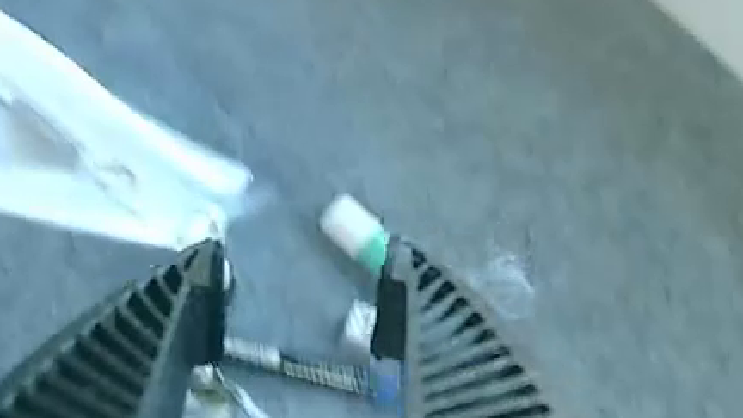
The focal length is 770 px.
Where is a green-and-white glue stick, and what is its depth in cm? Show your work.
Location: (355, 229)
Endpoints: (344, 251), (373, 215)
Apparent size = sqrt((373 - 344)^2 + (251 - 215)^2) = 46 px
Physical size ≈ 2.0 cm
Depth = focal length * physical size / apparent size = 770 * 2.0 / 46 = 33.5 cm
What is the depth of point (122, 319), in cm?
10.5
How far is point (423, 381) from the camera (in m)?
0.094
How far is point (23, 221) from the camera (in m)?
0.336
